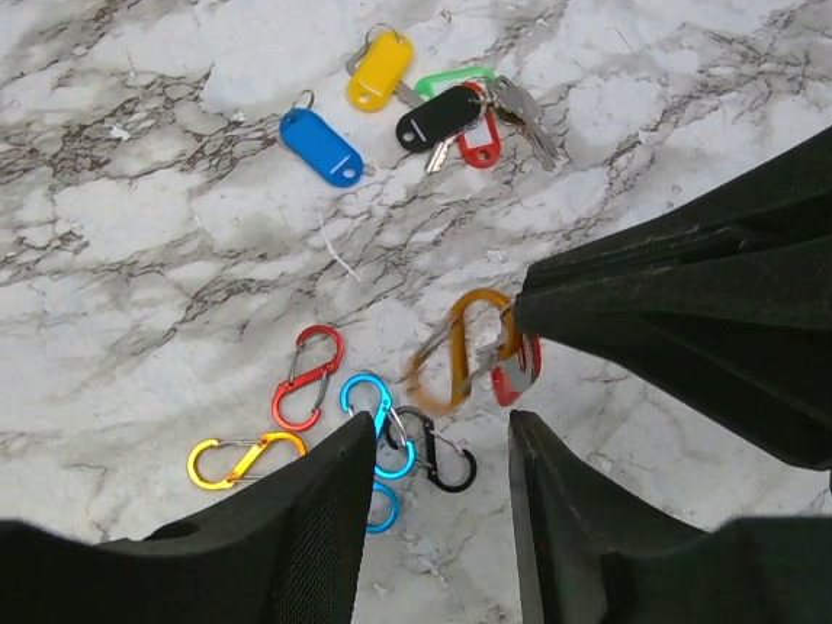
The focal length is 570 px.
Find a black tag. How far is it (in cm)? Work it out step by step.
Position in the image: (456, 109)
Opposite edges: (399, 142), (478, 96)
Size in the image = √((478 − 399)² + (142 − 96)²) = 91 px
Actual size ≈ 4.9 cm
Distance from the camera = focal length × actual size ÷ size in the image = 570 × 4.9 ÷ 91 = 30.7 cm
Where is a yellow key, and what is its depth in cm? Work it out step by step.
Position in the image: (379, 73)
Opposite edges: (362, 61), (399, 82)
Size in the image = √((399 − 362)² + (82 − 61)²) = 43 px
Actual size ≈ 2.2 cm
Distance from the camera = focal length × actual size ÷ size in the image = 570 × 2.2 ÷ 43 = 29.2 cm
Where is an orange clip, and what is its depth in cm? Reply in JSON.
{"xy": [256, 446], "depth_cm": 25.2}
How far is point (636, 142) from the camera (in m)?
0.33
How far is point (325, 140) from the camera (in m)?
0.29
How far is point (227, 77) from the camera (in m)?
0.29
